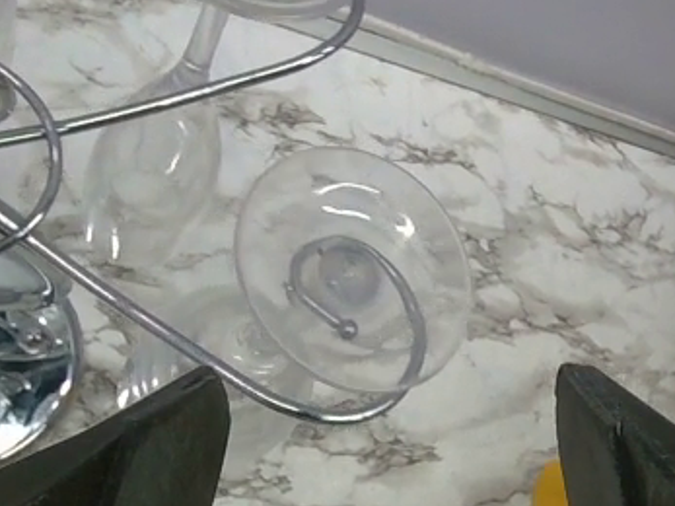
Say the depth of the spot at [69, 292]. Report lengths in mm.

481

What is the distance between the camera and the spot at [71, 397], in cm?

47.5

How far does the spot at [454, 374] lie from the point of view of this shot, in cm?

59.9

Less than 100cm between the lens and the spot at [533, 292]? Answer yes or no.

Yes

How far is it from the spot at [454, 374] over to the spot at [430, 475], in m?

0.082

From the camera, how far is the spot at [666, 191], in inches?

30.1

